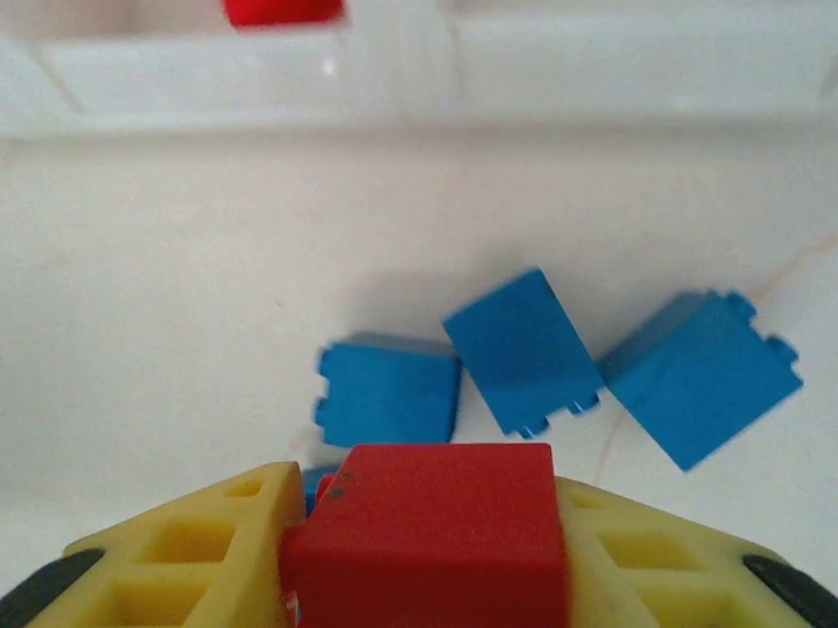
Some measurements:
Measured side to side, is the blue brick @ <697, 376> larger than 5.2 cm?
No

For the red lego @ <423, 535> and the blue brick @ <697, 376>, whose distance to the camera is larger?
The blue brick is further away.

